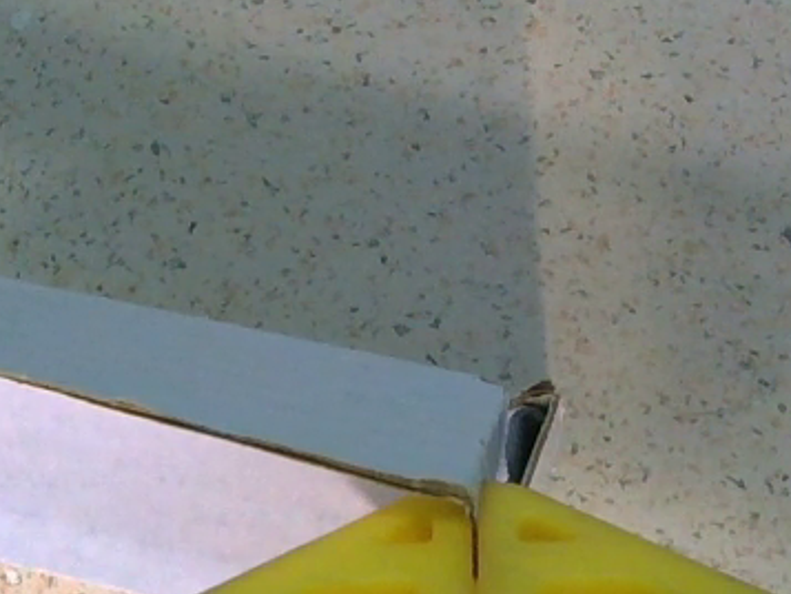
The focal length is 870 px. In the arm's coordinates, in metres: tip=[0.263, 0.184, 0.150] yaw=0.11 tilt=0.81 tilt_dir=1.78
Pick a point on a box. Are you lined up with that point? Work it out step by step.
Box: pixel (74, 435)
Going straight down, the gripper lands at: (531, 526)
Offset right in the image ≈ -0.047 m
Offset up in the image ≈ 0.011 m
Image right, in the arm's axes = (cos(yaw), sin(yaw)) = (cos(0.11), sin(0.11)) = (0.994, 0.110)
Image up, in the arm's axes = (-sin(yaw), cos(yaw)) = (-0.110, 0.994)
Move = offset right × image right + offset up × image up = -0.047 × (0.994, 0.110) + 0.011 × (-0.110, 0.994) = (-0.048, 0.006) m
Goal = tip + move = (0.263, 0.184) + (-0.048, 0.006) = (0.215, 0.190) m
Distance to move = √((-0.048)² + 0.006²) = 0.048 m
Lined up (within 0.02 m)? 0.048 ≥ 0.02, so no
